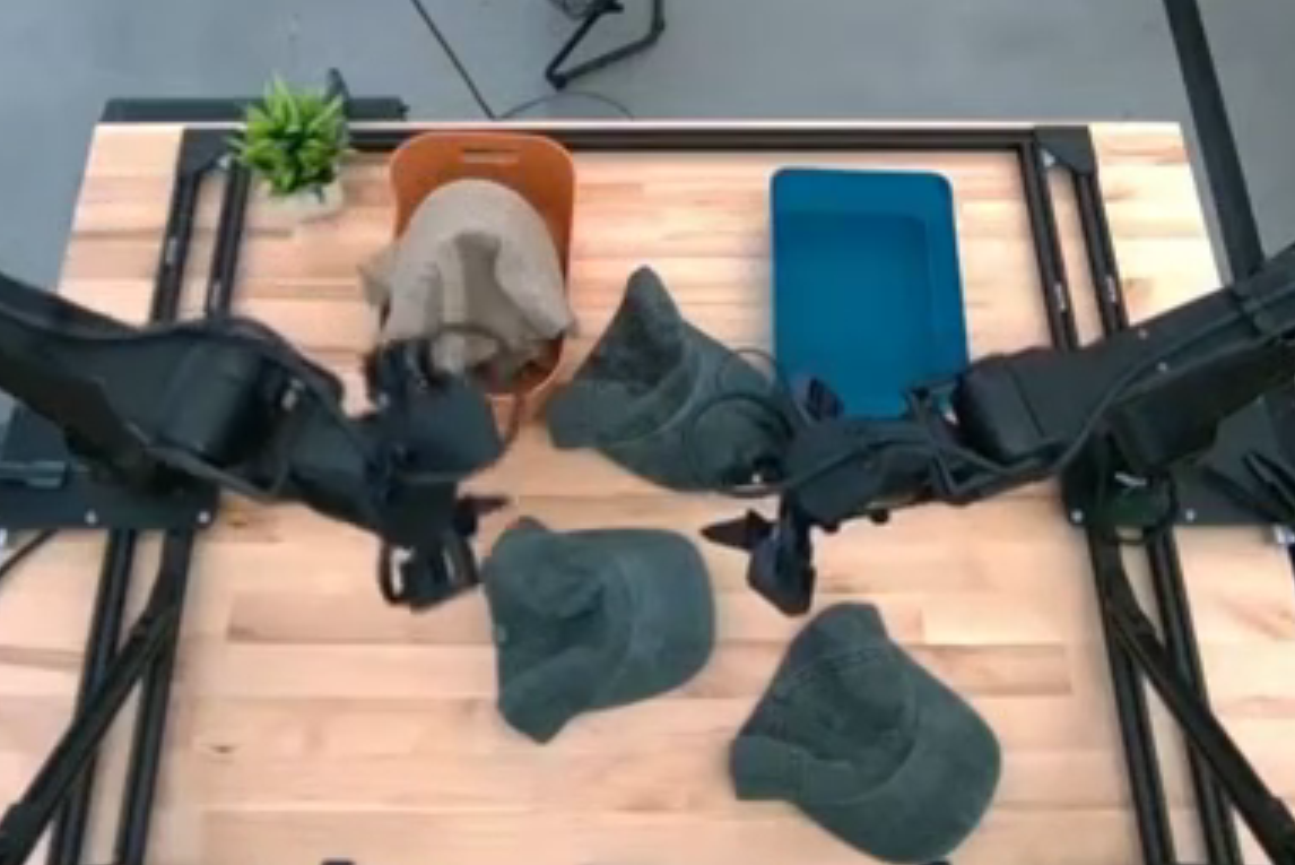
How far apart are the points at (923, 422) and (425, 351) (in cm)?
33.2
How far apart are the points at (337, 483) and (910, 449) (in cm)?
33.5
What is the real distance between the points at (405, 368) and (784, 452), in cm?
26.4
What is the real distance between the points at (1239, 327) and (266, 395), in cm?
57.2
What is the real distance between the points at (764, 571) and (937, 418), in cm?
15.6
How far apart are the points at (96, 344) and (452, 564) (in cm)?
24.6
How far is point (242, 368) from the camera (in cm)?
58.5
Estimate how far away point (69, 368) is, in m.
0.592
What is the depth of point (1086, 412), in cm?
66.1
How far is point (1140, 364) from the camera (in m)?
0.662
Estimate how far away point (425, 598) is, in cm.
68.0
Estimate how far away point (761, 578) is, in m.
0.726
